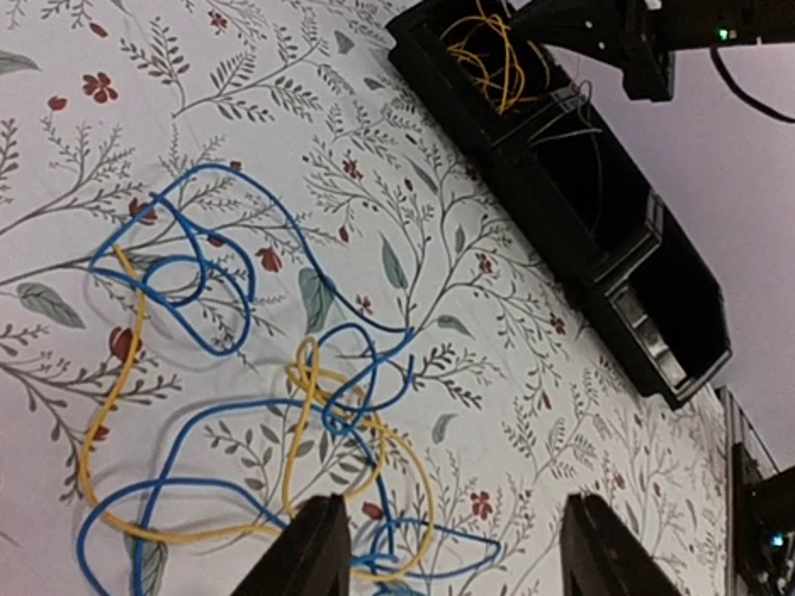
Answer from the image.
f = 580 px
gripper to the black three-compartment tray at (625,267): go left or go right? right
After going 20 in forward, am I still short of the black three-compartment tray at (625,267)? no
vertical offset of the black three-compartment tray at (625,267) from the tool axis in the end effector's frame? down: 4.6 in
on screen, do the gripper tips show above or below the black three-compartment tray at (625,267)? below
